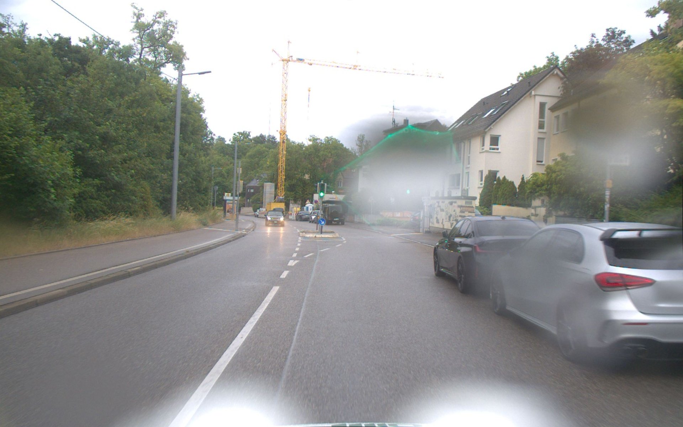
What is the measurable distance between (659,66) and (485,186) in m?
33.7

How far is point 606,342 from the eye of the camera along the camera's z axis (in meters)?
5.60

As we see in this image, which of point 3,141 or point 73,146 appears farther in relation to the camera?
point 73,146

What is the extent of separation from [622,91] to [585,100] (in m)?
18.7

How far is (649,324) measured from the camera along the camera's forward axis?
17.7ft

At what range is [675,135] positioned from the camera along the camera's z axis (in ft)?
48.6

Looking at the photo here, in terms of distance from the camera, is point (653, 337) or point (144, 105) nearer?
point (653, 337)

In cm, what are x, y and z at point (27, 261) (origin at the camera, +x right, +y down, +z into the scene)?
(-747, 115, 1343)

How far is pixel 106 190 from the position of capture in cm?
2422

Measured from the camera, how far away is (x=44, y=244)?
16.1m

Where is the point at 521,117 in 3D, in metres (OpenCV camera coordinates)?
(14.41, -7.26, 47.39)

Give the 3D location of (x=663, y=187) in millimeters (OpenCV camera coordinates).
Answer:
(8544, -587, 15524)

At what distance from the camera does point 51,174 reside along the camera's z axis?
16938 mm

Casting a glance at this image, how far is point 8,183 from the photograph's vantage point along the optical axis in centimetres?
1678

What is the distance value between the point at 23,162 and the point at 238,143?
52563 mm

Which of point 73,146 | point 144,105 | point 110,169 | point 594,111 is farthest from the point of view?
point 144,105

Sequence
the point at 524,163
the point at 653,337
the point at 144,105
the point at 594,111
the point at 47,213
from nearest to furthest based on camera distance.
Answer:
the point at 653,337, the point at 47,213, the point at 594,111, the point at 144,105, the point at 524,163

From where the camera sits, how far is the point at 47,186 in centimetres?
1771

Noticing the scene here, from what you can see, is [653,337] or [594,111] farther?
[594,111]

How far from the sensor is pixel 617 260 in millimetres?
5759

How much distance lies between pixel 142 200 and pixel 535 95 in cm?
3253

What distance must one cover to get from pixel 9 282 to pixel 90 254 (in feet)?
18.4

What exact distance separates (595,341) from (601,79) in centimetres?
1300
